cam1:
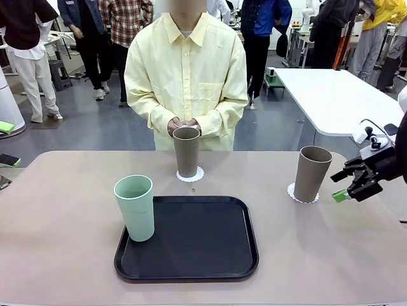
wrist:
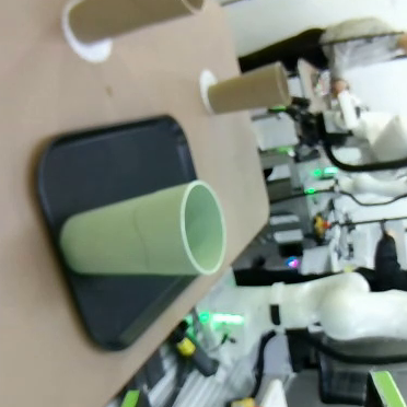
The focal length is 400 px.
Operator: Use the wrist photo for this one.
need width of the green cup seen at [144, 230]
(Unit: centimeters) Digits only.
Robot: 7.5
